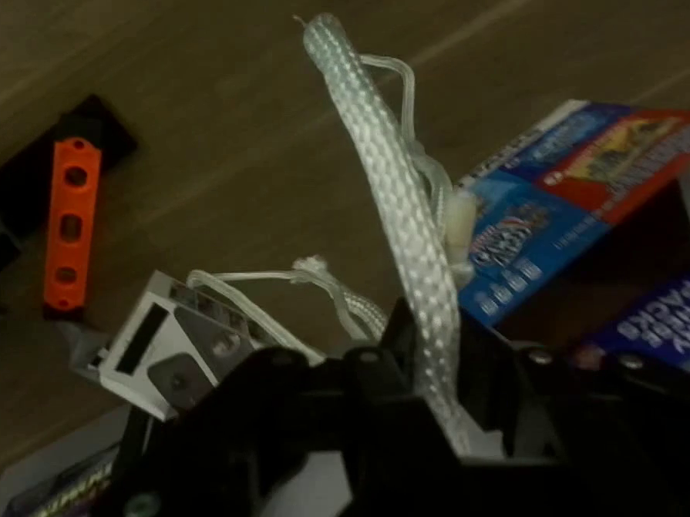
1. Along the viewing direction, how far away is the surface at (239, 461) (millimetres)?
97
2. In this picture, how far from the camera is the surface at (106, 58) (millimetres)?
532
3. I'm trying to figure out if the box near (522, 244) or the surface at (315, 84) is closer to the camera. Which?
box near (522, 244)
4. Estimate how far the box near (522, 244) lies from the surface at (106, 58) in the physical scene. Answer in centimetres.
41.9
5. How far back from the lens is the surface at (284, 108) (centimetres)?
57.8
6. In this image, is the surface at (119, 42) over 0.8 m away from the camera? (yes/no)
No
